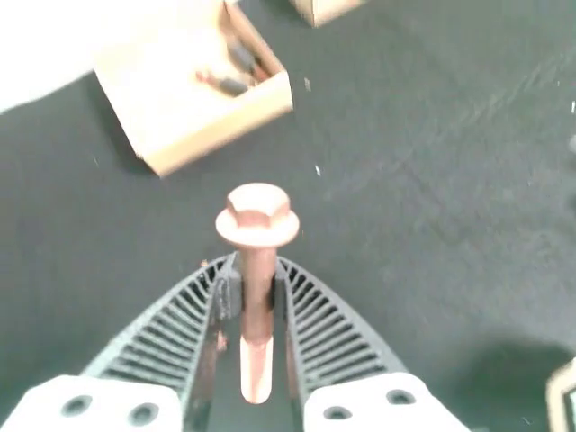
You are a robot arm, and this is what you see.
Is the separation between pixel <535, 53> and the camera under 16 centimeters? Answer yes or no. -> no
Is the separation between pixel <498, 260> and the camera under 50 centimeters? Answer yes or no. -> yes
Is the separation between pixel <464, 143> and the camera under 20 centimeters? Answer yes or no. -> no
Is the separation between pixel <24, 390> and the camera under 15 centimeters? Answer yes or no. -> no
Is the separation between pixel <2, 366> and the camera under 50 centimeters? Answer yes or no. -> yes
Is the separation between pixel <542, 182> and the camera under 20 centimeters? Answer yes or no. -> no
